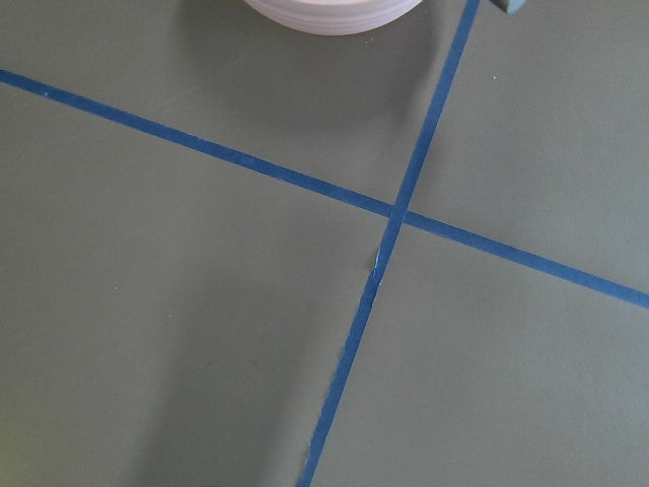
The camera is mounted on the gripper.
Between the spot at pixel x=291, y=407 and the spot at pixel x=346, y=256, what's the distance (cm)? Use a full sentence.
The spot at pixel x=291, y=407 and the spot at pixel x=346, y=256 are 11.8 cm apart.
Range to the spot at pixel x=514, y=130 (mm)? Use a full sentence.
The depth of the spot at pixel x=514, y=130 is 359 mm.
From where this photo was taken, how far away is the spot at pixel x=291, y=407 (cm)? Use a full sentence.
The spot at pixel x=291, y=407 is at a depth of 34.2 cm.
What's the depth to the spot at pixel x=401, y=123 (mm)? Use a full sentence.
The range from the camera to the spot at pixel x=401, y=123 is 361 mm.
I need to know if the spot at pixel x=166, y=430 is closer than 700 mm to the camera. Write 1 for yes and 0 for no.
1
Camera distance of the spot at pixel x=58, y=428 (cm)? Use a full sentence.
In camera coordinates, the spot at pixel x=58, y=428 has a depth of 34.3 cm.
